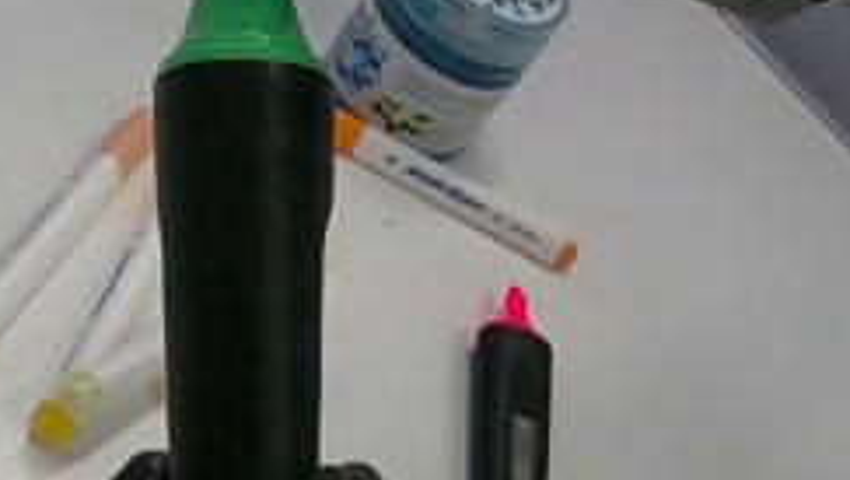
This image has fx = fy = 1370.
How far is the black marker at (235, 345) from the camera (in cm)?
12.5
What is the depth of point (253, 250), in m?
0.120
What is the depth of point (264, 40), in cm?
12.2
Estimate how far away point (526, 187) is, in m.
0.528
